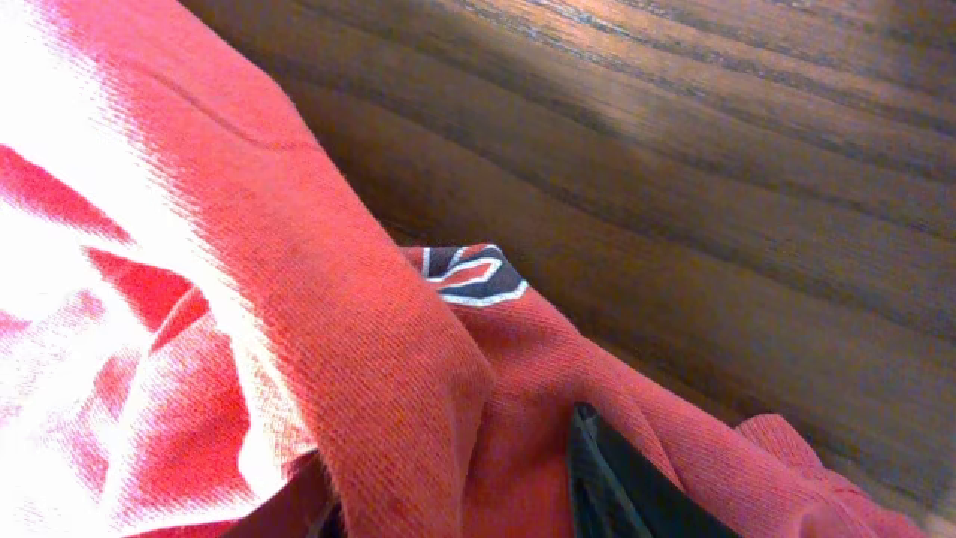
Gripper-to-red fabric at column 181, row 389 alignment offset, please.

6.1 centimetres left, then 0.6 centimetres up

